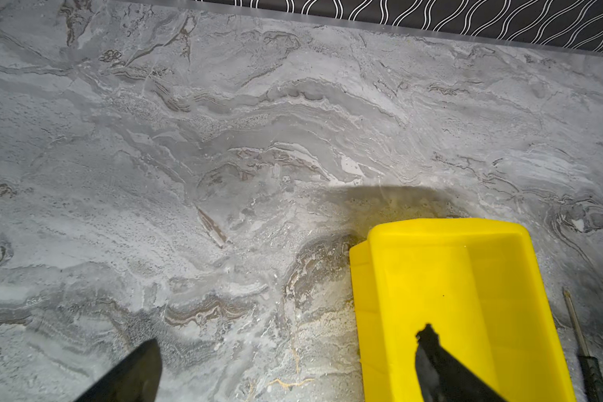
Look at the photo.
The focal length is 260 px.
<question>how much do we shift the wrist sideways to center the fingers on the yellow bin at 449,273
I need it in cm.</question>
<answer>19.3 centimeters right</answer>
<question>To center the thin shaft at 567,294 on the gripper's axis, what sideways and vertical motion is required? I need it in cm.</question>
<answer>35.3 centimeters right; 15.4 centimeters down</answer>
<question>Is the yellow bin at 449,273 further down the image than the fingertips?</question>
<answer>no</answer>
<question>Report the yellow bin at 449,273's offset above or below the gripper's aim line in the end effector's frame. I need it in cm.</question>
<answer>12.2 centimeters down</answer>
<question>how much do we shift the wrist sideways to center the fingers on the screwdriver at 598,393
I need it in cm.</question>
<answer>35.4 centimeters right</answer>
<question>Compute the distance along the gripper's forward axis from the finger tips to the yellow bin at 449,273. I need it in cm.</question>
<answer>19.4 centimeters</answer>
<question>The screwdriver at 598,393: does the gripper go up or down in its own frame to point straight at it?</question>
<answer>down</answer>
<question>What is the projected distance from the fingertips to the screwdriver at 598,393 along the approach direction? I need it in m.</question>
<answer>0.119 meters</answer>
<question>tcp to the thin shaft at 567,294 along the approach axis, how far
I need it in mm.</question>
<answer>193 millimeters</answer>
